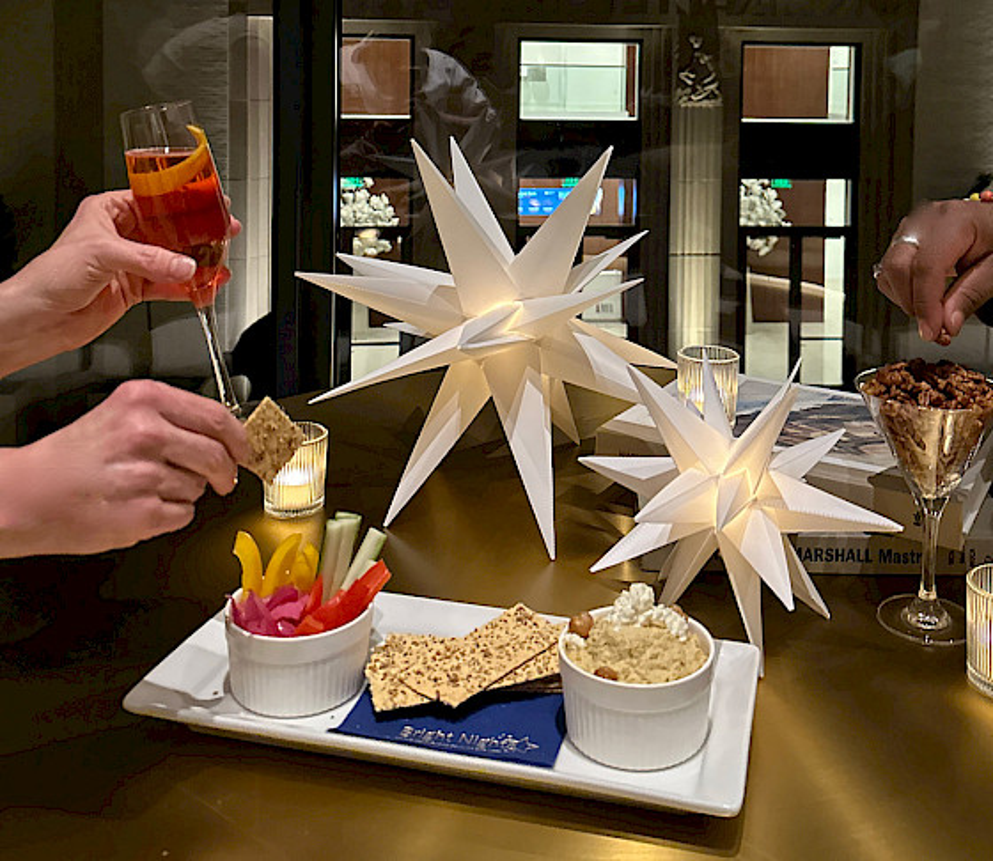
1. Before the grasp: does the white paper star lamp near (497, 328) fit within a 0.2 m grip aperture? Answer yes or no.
no
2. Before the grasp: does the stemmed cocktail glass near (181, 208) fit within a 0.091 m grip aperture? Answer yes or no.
yes
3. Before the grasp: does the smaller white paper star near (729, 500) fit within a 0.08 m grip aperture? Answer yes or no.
no
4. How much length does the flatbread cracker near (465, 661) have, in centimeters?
11.5 cm
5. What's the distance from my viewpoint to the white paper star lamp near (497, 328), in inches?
54.4 in
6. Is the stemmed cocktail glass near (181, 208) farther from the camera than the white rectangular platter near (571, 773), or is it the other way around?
the stemmed cocktail glass
